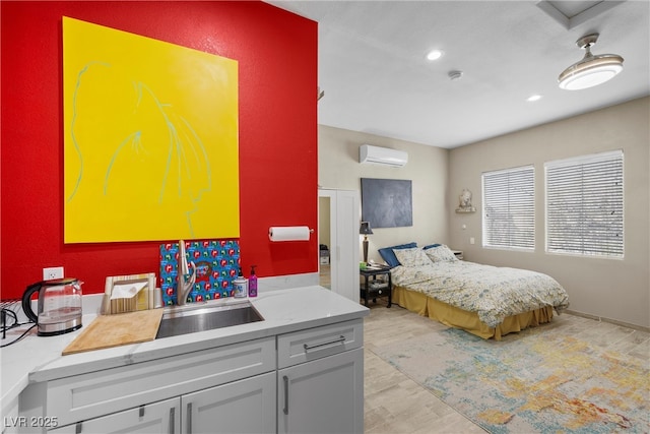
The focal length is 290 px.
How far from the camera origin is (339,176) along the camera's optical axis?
4.65 m

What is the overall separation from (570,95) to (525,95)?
0.55 metres

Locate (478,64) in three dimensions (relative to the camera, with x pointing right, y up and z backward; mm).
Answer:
(1455, 1441, -2707)

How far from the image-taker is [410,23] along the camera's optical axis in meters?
2.14

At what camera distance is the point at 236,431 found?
1228mm

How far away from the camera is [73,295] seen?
1.31 metres

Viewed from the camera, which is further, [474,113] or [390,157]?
[390,157]

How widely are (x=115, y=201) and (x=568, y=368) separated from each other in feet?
12.7

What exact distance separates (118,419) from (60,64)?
168cm

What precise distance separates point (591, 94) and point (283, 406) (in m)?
4.54

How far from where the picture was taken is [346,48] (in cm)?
245

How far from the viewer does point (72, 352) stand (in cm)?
103

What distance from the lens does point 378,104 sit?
3646 mm

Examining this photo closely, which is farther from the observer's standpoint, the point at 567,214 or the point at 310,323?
the point at 567,214

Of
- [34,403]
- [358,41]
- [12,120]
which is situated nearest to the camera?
[34,403]

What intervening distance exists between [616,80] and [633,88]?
420 mm

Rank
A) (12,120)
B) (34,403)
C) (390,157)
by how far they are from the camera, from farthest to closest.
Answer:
(390,157) → (12,120) → (34,403)

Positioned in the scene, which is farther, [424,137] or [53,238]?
[424,137]

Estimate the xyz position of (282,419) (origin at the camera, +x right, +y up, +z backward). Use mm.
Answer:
(-194, -929, -1315)

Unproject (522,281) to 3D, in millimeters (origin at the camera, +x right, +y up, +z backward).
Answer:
(2457, -796, -3561)

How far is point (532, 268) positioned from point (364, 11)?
15.0 ft

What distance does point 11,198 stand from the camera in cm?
137

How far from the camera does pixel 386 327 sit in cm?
371
